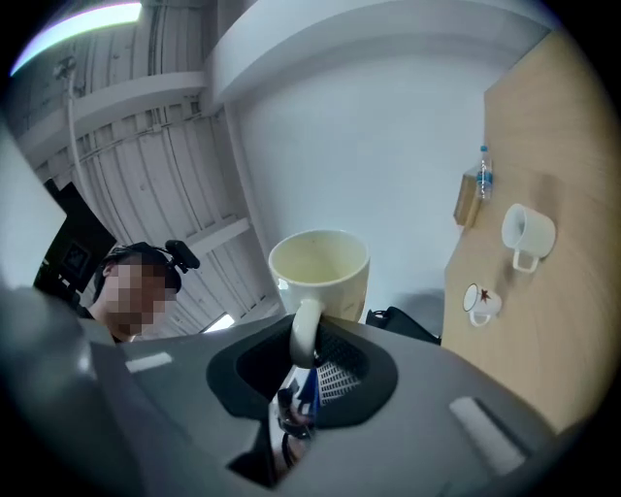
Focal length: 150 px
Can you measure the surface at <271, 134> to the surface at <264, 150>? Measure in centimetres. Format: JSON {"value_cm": 17}
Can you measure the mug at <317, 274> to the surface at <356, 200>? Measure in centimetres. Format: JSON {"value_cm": 89}
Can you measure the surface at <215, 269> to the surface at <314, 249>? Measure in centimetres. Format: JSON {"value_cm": 209}
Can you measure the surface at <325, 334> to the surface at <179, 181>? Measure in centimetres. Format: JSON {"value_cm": 196}
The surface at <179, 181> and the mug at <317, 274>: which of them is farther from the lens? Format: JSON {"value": "surface at <179, 181>"}
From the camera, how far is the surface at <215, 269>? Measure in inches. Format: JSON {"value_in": 70}
